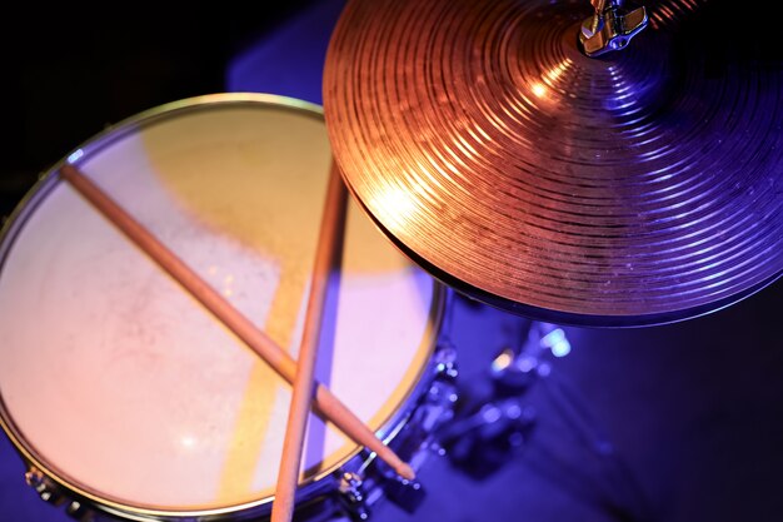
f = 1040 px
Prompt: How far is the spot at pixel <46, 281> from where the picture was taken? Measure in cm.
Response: About 89.0 centimeters

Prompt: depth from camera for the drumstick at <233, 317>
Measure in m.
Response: About 0.851 meters

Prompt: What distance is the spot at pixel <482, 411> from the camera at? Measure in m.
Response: About 1.098 meters

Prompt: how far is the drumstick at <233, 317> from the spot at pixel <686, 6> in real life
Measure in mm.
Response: About 441 millimeters

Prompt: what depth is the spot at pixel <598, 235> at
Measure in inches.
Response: About 29.1 inches

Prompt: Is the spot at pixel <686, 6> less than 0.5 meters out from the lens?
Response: No

